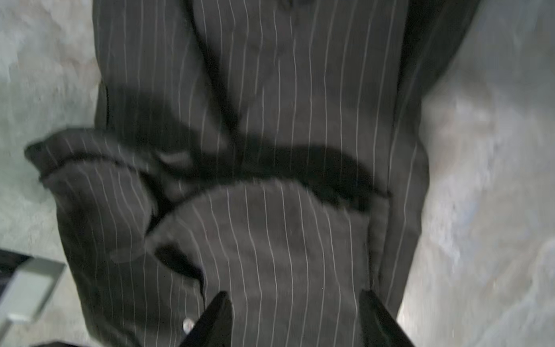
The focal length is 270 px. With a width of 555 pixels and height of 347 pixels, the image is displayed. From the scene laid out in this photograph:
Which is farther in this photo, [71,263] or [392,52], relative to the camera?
[71,263]

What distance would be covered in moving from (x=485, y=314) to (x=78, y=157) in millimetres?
292

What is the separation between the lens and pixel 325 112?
0.586 feet

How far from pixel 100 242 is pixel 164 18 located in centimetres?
18.1

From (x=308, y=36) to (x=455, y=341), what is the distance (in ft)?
0.704

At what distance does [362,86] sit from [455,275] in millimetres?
129

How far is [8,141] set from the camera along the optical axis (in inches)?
13.26

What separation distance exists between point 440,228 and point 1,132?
477 millimetres

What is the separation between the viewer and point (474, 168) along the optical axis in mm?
158

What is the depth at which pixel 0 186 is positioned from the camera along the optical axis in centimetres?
36.1

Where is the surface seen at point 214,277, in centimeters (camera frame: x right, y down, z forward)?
(-4.9, 7.6, 22.2)

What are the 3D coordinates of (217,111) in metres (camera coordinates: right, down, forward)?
(-0.043, -0.043, 0.195)

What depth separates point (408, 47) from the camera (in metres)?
0.152

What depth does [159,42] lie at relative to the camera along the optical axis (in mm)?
205

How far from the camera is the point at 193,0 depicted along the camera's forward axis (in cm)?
20.1

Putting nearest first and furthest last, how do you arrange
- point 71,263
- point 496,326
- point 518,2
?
point 518,2 → point 496,326 → point 71,263

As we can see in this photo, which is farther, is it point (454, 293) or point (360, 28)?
point (454, 293)

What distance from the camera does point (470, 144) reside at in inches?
6.13

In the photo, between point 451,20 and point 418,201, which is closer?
point 451,20

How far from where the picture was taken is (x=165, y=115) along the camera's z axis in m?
0.206

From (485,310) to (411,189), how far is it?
3.38 inches

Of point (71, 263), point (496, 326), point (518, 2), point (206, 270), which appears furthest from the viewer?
point (71, 263)

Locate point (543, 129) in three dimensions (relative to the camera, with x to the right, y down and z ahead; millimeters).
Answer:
(149, -23, 141)
